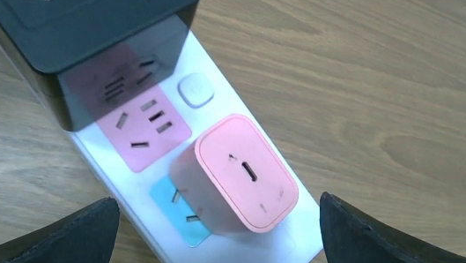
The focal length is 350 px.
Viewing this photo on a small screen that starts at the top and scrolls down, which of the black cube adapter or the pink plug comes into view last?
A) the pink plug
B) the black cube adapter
A)
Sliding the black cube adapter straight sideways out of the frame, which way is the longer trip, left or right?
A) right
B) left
A)
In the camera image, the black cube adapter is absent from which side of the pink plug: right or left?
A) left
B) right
B)
